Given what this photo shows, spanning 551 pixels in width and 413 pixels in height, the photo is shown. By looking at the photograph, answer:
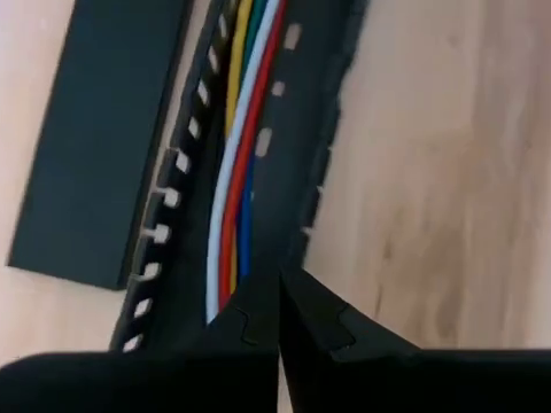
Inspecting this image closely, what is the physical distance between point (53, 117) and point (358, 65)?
0.465ft

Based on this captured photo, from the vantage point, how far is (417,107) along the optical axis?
0.172 metres

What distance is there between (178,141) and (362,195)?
8.1 cm

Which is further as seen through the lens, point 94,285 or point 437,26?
point 437,26

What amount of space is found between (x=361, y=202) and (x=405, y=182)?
0.070ft

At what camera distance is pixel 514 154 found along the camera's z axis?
171mm

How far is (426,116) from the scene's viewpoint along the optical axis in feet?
0.563

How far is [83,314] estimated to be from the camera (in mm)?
153

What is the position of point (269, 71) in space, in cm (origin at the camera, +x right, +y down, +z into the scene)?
(-0.3, -5.8, 16.0)

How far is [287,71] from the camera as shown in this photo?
16.3 cm

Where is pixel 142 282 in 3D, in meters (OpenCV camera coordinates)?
(-0.051, 0.030, 0.139)

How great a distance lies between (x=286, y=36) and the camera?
165 mm

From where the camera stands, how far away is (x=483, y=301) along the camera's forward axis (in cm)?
16.3

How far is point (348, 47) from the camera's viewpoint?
0.162 m

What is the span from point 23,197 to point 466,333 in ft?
0.656

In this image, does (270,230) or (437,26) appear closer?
(270,230)
